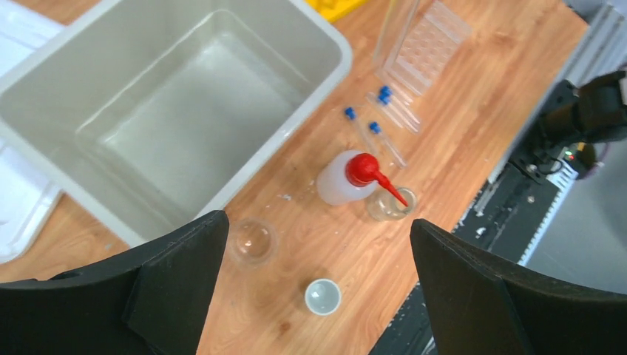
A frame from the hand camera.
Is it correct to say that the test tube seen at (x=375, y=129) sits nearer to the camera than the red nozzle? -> no
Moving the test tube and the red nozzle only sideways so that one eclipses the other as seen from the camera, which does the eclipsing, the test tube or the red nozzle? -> the red nozzle
